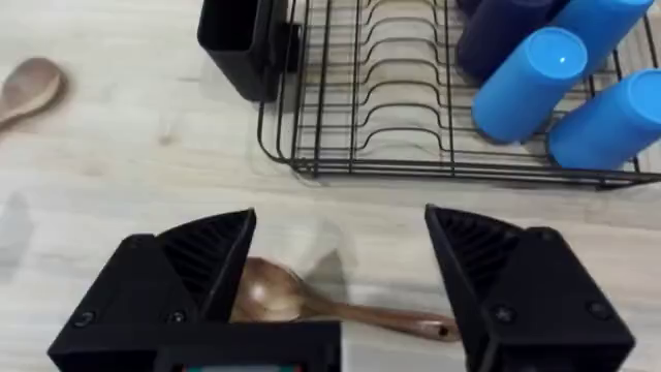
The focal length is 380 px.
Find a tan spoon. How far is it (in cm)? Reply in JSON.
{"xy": [35, 82], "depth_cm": 47.1}
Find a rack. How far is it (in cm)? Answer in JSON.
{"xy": [366, 117], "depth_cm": 44.2}
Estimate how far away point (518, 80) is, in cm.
33.0
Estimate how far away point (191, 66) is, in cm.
47.7
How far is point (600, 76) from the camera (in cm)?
43.8
